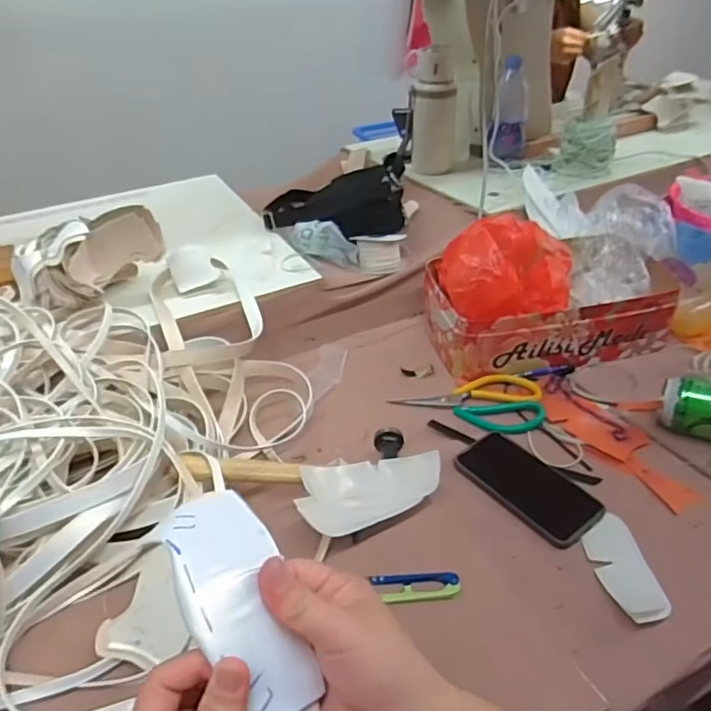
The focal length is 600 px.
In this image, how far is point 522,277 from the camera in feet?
2.700

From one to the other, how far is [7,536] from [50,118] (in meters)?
1.825

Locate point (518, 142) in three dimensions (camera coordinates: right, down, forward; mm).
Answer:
(316, -412, 1160)

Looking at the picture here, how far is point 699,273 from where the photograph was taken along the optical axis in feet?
3.069

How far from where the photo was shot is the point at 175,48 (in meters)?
2.037

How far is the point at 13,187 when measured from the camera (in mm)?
1978

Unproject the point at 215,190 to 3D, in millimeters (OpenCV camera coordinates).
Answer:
(-269, -318, 1153)

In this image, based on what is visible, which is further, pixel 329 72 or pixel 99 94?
pixel 329 72

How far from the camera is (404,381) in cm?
81.2

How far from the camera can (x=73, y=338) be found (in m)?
0.756

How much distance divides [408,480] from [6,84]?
190.6cm

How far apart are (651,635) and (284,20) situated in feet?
7.309

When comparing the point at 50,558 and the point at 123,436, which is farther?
the point at 123,436

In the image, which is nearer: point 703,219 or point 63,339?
point 63,339

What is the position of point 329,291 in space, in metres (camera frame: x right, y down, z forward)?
(-0.038, -0.095, 0.891)

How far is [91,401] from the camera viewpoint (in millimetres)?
664

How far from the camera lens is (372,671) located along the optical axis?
29.4 centimetres

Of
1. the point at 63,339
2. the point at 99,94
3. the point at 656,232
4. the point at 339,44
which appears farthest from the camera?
the point at 339,44

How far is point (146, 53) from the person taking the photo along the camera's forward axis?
2008mm

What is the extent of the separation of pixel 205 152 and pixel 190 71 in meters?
0.272

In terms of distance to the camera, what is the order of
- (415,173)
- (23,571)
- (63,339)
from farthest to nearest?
(415,173) > (63,339) > (23,571)

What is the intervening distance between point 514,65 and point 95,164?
1.533 m

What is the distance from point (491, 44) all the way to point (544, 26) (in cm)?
14.5
